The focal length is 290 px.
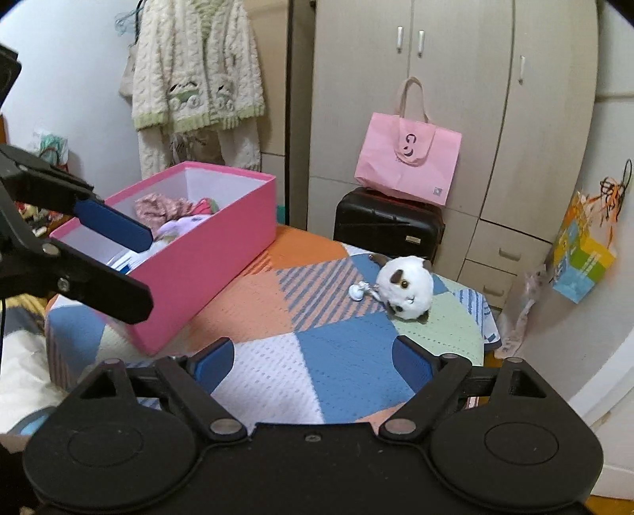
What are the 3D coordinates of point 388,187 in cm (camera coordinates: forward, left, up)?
(91.1, -24.7, 28.1)

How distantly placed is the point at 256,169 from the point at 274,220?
39.93 inches

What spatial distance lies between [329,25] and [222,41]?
1.374 feet

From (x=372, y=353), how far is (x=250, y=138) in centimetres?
122.3

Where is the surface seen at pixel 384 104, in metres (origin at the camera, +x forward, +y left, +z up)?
(0.889, -0.253, 0.595)

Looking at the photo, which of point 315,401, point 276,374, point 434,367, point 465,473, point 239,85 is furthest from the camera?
point 239,85

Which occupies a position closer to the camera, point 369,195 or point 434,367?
point 434,367

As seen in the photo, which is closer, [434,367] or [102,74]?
[434,367]

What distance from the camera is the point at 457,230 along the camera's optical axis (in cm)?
103.6

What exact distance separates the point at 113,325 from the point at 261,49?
1.27 m

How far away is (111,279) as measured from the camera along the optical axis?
95mm

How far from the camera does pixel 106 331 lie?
0.992 ft

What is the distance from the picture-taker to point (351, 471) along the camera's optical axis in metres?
0.04

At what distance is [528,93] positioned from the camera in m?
0.64

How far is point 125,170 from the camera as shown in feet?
4.38

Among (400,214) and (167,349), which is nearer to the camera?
(167,349)

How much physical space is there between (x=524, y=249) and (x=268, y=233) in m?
1.03

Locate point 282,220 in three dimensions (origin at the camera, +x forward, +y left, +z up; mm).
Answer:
(1238, 126, 227)

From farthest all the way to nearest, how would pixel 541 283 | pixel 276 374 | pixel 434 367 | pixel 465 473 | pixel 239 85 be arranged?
pixel 239 85, pixel 541 283, pixel 276 374, pixel 434 367, pixel 465 473

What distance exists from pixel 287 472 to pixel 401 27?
112.4 centimetres

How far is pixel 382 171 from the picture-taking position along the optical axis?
903 mm

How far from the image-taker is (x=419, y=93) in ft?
2.68

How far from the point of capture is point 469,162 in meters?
0.88
